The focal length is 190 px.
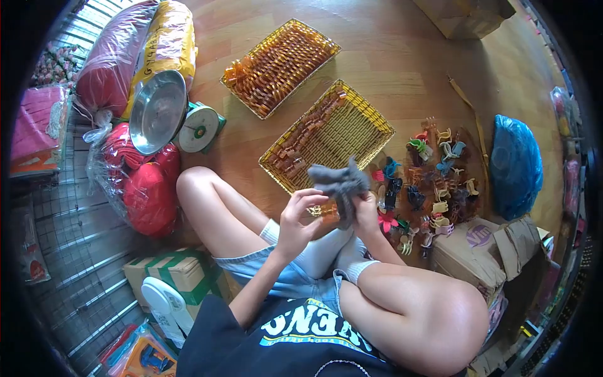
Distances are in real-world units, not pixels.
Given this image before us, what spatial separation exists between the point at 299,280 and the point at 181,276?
11.60 inches

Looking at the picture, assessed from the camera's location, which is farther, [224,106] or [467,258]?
[224,106]

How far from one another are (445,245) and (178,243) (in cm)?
85.9

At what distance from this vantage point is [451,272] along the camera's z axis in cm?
34.8

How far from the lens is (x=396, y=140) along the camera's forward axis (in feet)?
1.657

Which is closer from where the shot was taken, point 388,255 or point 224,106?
point 388,255

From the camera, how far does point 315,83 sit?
1.635 ft

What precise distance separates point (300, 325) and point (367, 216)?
9.49 inches

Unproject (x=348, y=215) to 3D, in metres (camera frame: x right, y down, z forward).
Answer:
(0.092, 0.050, 0.391)

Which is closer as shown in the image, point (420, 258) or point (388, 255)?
point (388, 255)

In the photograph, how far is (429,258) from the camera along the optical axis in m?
0.497

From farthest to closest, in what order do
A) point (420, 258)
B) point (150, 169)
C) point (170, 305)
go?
1. point (420, 258)
2. point (150, 169)
3. point (170, 305)

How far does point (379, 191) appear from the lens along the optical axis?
521 mm

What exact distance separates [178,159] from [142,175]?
0.496 ft

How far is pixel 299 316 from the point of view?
0.886 ft

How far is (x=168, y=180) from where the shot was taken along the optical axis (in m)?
0.477

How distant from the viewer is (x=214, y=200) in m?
0.429

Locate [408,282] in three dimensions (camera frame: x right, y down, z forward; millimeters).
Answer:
(143, 125, 216)

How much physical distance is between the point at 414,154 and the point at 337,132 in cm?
24.0

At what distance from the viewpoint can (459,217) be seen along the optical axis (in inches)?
19.50

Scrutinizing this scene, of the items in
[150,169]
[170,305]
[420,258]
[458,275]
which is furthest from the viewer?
[420,258]

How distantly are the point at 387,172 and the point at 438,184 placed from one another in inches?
7.20

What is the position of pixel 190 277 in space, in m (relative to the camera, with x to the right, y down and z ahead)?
(-0.283, 0.213, 0.384)
